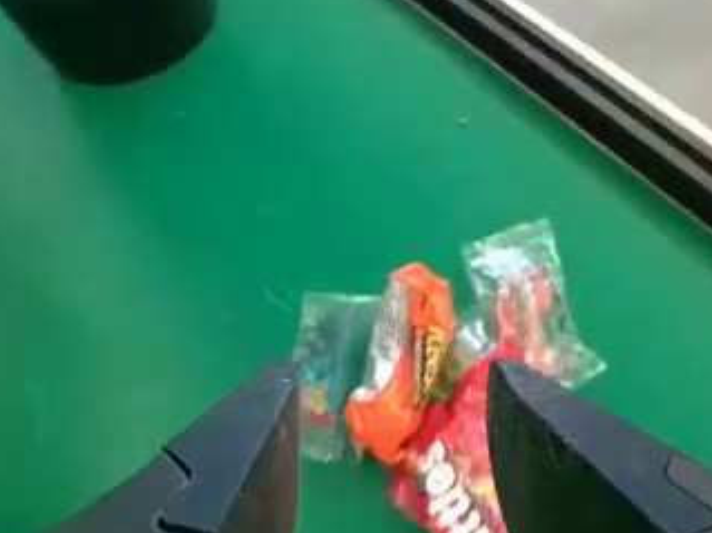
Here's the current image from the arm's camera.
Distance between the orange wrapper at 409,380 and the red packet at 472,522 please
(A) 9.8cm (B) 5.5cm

B

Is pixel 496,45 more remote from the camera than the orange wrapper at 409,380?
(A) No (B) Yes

B

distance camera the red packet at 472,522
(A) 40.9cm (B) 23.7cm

B

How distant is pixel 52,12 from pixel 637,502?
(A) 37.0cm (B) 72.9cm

A

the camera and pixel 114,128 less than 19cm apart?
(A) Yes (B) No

B

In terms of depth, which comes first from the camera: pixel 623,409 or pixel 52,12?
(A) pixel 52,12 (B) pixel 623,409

B

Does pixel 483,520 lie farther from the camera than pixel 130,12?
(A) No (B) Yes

A

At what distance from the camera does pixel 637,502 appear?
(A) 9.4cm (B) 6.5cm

B

